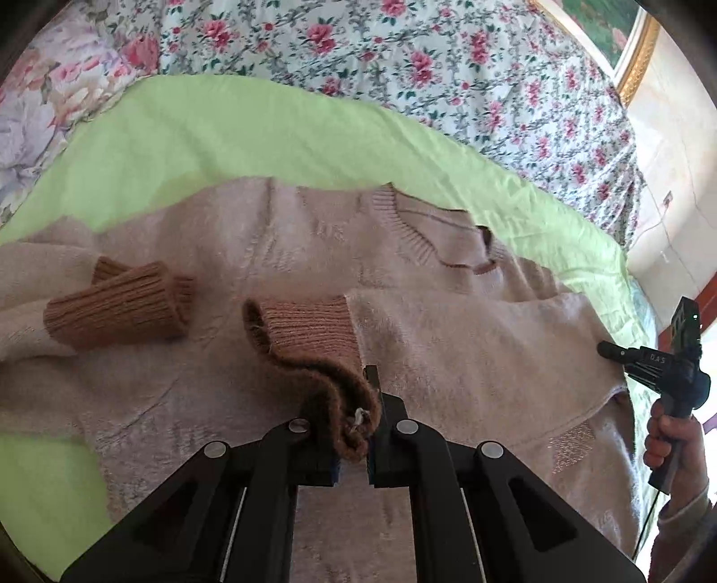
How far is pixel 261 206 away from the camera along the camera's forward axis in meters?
0.18

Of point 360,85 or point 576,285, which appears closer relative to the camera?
point 360,85

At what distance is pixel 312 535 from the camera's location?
0.09 metres

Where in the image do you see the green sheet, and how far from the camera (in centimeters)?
(268,134), 23.4 centimeters

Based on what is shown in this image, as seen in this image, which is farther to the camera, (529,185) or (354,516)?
(529,185)

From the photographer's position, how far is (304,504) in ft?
0.33

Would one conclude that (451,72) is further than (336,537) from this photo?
Yes

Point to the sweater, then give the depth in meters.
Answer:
[448,358], 0.178 meters

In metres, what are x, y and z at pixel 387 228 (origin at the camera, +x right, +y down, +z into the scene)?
(0.028, -0.060, 0.220)

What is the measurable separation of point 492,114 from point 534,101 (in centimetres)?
10.4

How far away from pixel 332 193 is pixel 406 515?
235 mm

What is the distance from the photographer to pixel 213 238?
0.494 feet

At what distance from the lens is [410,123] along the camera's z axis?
32.1 centimetres

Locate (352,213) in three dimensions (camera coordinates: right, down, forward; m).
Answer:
(0.000, -0.070, 0.214)

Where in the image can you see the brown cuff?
[313,340]

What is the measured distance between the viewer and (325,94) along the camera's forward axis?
307mm

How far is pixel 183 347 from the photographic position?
0.393 ft

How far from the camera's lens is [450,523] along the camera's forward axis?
0.141 ft

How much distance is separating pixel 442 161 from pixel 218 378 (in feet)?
1.17

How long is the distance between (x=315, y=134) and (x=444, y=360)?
25.4 centimetres
